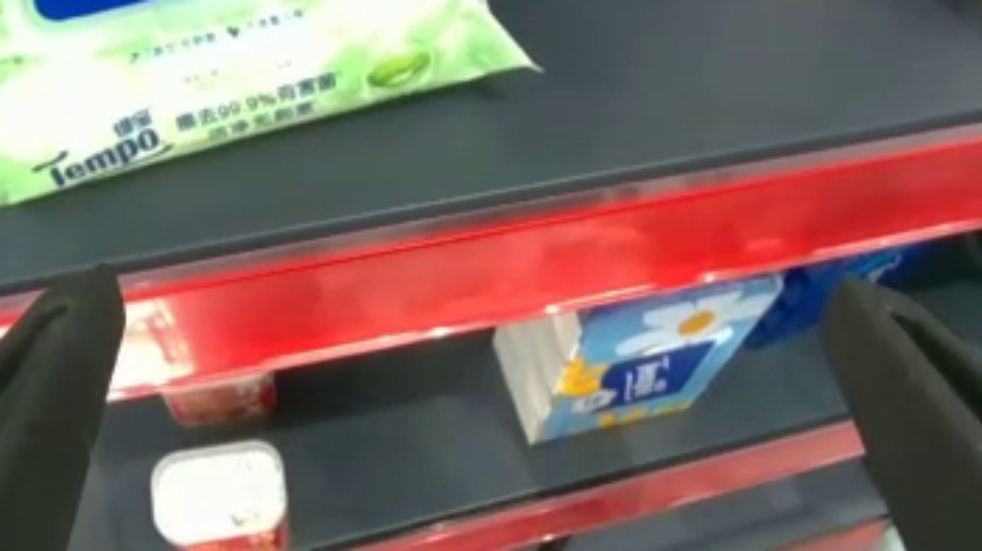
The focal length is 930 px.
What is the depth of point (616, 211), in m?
0.319
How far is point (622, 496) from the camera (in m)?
0.729
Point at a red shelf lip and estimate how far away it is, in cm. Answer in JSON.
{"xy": [370, 289], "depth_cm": 31.1}
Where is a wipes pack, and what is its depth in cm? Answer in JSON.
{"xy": [172, 1], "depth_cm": 27.8}
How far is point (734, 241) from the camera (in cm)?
34.1
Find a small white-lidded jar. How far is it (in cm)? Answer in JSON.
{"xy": [222, 482], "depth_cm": 61.1}
